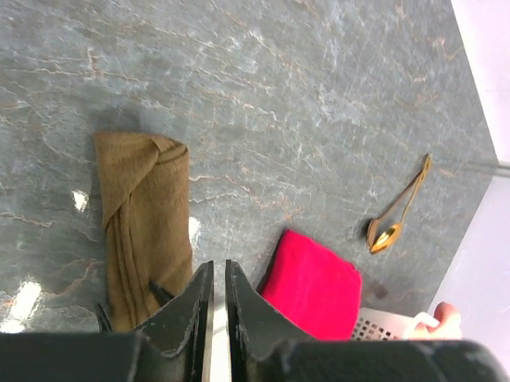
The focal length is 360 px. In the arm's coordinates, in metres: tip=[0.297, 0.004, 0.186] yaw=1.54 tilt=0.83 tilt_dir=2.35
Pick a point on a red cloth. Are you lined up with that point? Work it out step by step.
Red cloth: pixel (313, 287)
Spot straight below the gripper: (84, 190)
Offset right in the image ≈ 0.266 m
Offset up in the image ≈ -0.163 m
Image right, in the arm's axes = (cos(yaw), sin(yaw)) = (cos(1.54), sin(1.54)) = (0.031, 1.000)
Image up, in the arm's axes = (-sin(yaw), cos(yaw)) = (-1.000, 0.031)
Move = offset right × image right + offset up × image up = 0.266 × (0.031, 1.000) + (-0.163) × (-1.000, 0.031) = (0.171, 0.261) m
Goal = tip + move = (0.297, 0.004) + (0.171, 0.261) = (0.468, 0.265) m
Distance to move = √(0.171² + 0.261²) = 0.312 m
Lined up (within 0.02 m)? 0.312 ≥ 0.02, so no
